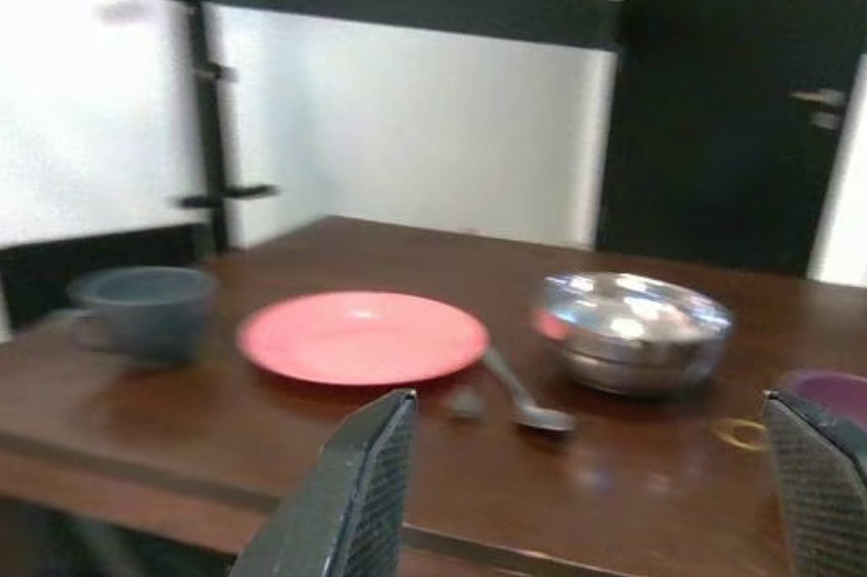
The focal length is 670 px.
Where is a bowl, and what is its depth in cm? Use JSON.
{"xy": [627, 334], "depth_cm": 55.6}
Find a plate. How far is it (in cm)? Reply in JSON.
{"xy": [337, 337], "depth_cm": 63.9}
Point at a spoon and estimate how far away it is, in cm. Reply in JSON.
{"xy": [536, 416], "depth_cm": 51.6}
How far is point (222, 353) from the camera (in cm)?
59.1
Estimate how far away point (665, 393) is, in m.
0.566
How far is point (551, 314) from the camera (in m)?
0.574
